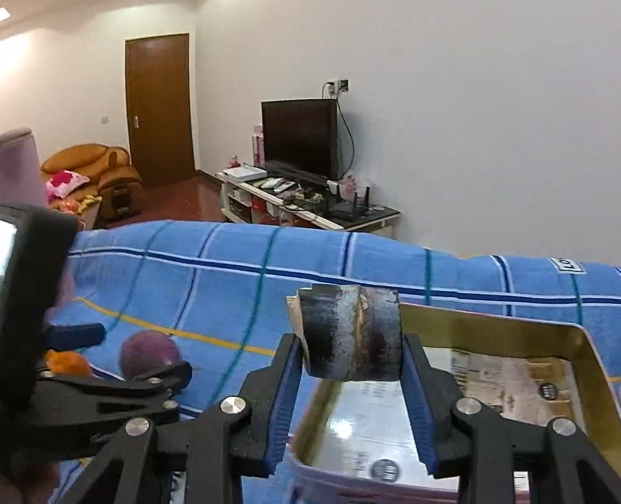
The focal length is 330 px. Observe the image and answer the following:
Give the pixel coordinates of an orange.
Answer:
[65,364]

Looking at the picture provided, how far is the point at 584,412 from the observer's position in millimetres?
159

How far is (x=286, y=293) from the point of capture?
30.6 cm

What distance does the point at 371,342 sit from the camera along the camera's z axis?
4.24 inches

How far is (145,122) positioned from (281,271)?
14.271ft

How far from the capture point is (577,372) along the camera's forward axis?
188mm

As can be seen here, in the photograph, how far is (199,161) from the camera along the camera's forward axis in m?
4.205

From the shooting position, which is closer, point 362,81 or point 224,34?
point 362,81

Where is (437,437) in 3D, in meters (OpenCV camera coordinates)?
(0.029, 0.045, 0.065)

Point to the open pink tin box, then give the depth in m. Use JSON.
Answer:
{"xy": [504, 344], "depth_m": 0.230}

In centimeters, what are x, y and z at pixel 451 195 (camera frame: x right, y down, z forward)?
(60.0, -24.8, 130.5)

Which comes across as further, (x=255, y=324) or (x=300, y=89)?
(x=300, y=89)

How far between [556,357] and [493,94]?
1153 mm

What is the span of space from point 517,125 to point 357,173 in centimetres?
92.8

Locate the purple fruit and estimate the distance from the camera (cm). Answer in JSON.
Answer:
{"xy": [149, 353], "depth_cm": 21.3}

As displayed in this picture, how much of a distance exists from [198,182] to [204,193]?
60.6 cm

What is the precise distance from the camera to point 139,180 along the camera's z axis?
3000 millimetres

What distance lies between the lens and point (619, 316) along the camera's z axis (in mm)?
209

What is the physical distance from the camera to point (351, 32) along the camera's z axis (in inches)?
58.21

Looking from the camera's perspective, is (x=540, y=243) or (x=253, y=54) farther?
(x=253, y=54)
